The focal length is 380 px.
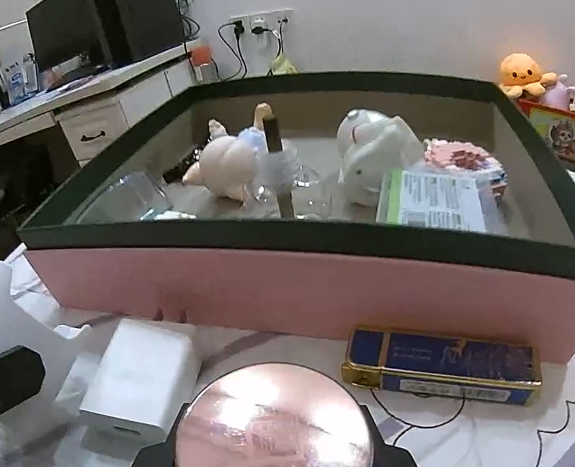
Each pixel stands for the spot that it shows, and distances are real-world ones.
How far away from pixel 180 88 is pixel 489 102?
1216 millimetres

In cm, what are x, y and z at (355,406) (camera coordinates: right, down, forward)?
(1.7, 4.0, 8.2)

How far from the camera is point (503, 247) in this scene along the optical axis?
111mm

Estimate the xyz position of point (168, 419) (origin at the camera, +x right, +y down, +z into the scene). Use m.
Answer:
(-0.043, 0.065, 0.120)

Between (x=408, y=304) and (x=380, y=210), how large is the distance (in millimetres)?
52

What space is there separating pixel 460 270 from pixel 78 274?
0.574ft

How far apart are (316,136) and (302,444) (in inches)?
11.29

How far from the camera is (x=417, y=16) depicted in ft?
3.525

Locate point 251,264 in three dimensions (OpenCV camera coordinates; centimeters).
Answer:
(-1.3, 1.1, 14.2)

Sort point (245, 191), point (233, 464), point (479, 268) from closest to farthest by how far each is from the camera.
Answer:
point (233, 464) → point (479, 268) → point (245, 191)

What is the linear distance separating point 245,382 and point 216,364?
2.89 inches

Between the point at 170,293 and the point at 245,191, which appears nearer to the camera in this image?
the point at 170,293

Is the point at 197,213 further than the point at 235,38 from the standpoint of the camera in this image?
No

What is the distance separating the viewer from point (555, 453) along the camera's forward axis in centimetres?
9.8

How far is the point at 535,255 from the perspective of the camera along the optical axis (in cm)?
10.8

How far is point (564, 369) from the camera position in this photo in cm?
12.5

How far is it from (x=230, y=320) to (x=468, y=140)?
0.834 ft

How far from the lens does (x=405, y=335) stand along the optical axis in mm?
140

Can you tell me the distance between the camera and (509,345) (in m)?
0.126

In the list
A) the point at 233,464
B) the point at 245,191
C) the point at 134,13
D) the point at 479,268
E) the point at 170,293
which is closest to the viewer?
the point at 233,464

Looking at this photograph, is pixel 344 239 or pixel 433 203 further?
pixel 433 203

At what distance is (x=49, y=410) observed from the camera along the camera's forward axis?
0.130 m

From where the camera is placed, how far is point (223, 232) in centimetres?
13.9
